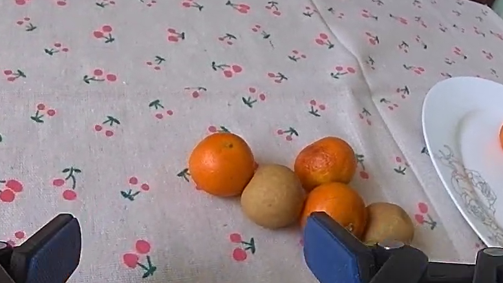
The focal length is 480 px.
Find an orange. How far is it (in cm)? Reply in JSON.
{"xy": [223, 165], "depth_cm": 20.6}
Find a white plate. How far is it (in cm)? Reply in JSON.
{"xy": [463, 112], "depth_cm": 30.5}
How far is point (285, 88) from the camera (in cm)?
28.7
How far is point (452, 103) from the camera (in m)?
0.305
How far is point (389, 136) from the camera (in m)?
0.277
